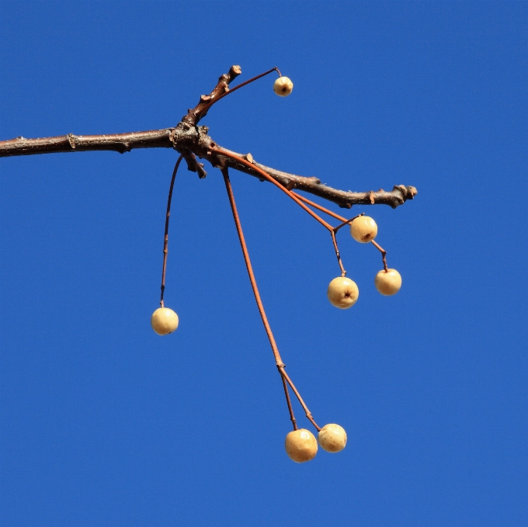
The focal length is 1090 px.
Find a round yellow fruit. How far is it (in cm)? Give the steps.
Pixel: (300, 445)
Edge pixels: (295, 430), (306, 460)
Apparent size = √((306 − 295)² + (460 − 430)²) = 32 px
Actual size ≈ 1.3 cm
Depth = focal length × actual size / apparent size = 1090 × 1.3 / 32 = 44.3 cm
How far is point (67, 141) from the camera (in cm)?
43.6
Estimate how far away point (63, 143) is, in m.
0.437
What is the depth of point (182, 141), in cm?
45.6
